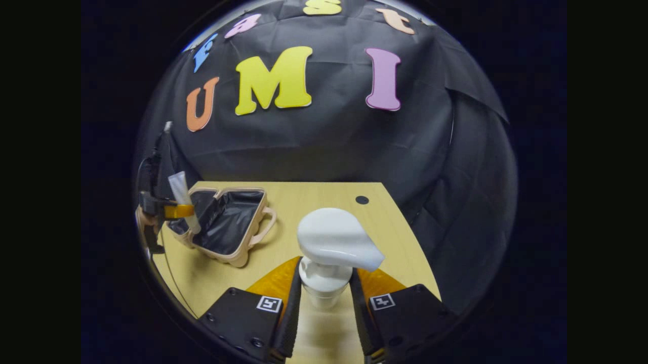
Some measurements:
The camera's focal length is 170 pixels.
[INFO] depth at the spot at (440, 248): 78.3cm
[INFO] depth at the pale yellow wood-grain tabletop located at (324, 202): 66.0cm
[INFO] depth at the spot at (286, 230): 52.1cm
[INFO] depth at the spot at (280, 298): 7.6cm
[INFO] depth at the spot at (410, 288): 7.0cm
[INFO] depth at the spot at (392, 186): 83.8cm
